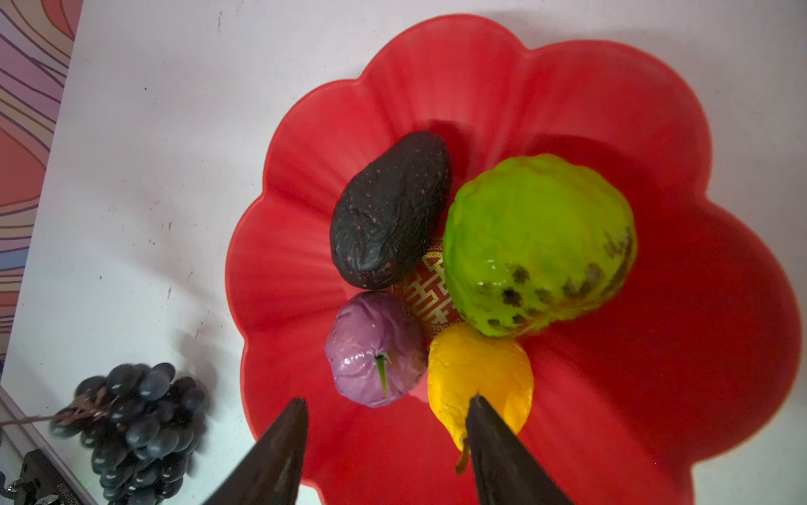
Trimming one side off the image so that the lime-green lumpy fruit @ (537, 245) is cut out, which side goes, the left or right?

right

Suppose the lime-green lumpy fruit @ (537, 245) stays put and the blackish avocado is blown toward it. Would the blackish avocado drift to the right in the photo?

yes

